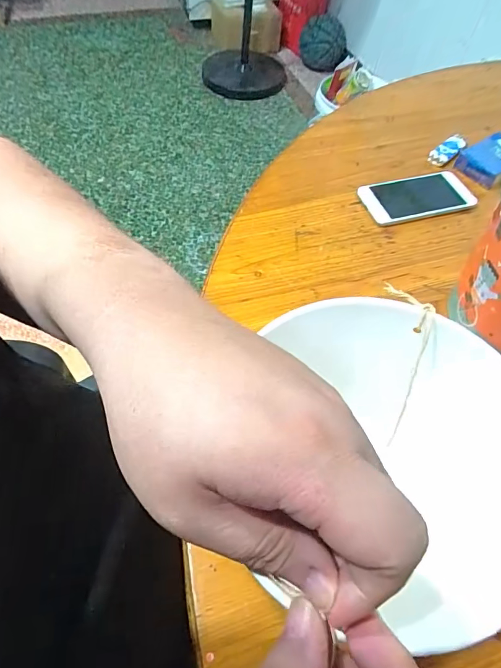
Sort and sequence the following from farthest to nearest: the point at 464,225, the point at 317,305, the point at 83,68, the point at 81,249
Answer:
1. the point at 83,68
2. the point at 464,225
3. the point at 317,305
4. the point at 81,249

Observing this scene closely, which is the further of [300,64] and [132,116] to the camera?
[300,64]

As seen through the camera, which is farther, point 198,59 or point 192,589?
point 198,59

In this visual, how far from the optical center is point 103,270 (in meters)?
0.182

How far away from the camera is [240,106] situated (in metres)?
1.955

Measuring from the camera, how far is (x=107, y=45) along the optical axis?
2249 millimetres

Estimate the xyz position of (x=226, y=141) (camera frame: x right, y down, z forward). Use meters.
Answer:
(-0.106, -0.832, 1.810)

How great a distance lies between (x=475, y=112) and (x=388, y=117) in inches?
5.35

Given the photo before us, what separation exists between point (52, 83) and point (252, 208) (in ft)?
6.798

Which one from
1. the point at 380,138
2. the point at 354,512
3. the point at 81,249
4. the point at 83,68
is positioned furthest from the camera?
the point at 83,68

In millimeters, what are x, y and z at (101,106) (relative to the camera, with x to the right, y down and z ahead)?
(-683, -1042, 1911)

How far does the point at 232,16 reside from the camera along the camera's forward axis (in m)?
2.201

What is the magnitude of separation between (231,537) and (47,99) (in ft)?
7.814

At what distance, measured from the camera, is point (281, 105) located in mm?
1957

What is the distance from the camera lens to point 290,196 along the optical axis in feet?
1.620

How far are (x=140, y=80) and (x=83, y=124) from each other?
0.493 metres

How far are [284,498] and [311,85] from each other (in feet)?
7.990

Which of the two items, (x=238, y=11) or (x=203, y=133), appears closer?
(x=203, y=133)

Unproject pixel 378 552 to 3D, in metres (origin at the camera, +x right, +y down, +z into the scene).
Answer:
(0.038, 0.065, 0.125)

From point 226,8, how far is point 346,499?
2.708 m

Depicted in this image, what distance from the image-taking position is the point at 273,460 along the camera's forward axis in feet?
0.419

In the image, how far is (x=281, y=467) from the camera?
127 mm

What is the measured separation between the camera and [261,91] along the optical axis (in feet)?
6.863
